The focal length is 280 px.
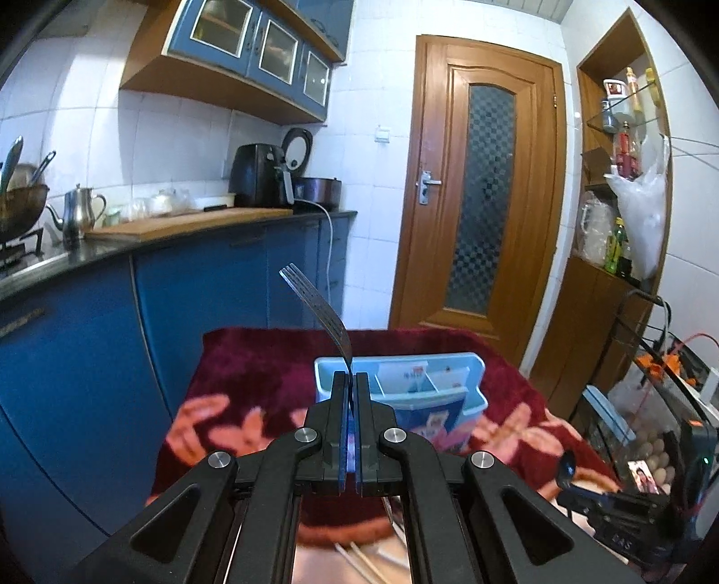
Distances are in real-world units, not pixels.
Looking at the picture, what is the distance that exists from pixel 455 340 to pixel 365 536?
0.46m

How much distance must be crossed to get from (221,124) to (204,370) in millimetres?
1199

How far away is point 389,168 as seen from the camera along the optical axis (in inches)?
54.94

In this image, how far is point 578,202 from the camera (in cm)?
104.6

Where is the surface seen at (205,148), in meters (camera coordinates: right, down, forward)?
(-0.686, -0.662, 0.998)

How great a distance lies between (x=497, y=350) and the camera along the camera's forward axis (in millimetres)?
1476

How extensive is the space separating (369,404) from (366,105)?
64.56 inches

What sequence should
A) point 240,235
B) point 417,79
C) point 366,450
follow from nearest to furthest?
1. point 366,450
2. point 240,235
3. point 417,79

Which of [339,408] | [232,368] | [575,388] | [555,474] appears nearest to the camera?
[339,408]

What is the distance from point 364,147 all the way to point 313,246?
2.248 ft

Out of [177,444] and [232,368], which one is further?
[232,368]

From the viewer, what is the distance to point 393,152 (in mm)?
1364

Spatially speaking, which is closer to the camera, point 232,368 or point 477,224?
point 232,368

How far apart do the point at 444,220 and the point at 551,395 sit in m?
1.03

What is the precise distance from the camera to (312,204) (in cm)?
118.8

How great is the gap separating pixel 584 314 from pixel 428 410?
43.38 inches

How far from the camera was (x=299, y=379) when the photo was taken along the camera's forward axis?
407 millimetres

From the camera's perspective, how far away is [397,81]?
3.995ft

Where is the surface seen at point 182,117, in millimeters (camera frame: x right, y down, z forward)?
(-723, -738, 810)

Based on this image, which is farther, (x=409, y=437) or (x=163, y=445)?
(x=163, y=445)

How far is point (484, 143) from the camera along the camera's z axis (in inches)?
47.02

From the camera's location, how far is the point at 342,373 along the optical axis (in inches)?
4.46

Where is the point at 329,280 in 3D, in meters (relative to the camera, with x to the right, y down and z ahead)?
(-0.153, -0.057, 1.427)
